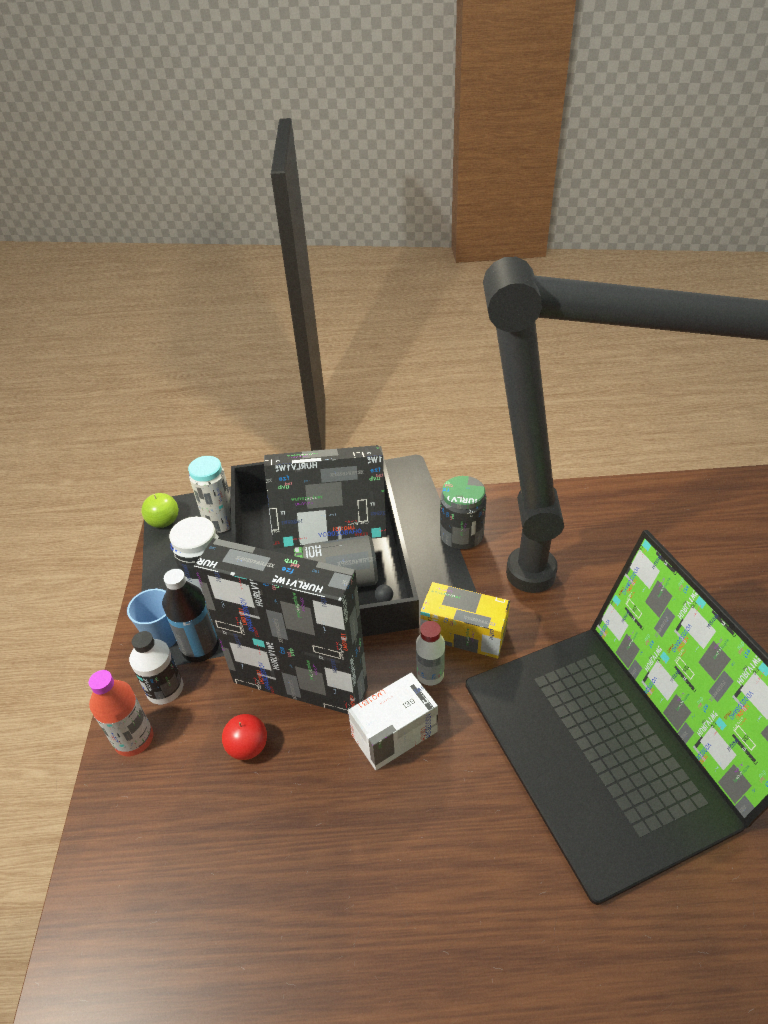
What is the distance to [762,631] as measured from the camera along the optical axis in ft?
3.88

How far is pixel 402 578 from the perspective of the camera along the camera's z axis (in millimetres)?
1292

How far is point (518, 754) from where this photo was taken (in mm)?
1036

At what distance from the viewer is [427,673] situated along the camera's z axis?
111.4 cm

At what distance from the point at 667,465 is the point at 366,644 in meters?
1.80

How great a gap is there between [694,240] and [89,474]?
125.75 inches

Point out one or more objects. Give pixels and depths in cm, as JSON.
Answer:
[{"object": "bottle", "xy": [430, 654], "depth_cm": 107.9}]

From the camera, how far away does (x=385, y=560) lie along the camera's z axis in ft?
4.35

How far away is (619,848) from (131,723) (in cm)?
68.4

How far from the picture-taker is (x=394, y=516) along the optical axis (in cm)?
130.4

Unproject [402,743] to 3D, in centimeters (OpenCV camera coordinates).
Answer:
(2.7, 33.2, 103.6)

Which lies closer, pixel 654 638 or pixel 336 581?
pixel 336 581

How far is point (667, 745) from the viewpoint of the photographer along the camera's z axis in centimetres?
103.6

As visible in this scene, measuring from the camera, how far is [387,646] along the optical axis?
1193mm

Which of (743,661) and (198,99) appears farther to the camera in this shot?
(198,99)

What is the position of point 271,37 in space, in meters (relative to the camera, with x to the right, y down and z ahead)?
(-0.526, -2.217, 3.376)

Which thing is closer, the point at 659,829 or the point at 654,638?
the point at 659,829

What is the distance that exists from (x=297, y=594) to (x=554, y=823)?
46.0 cm
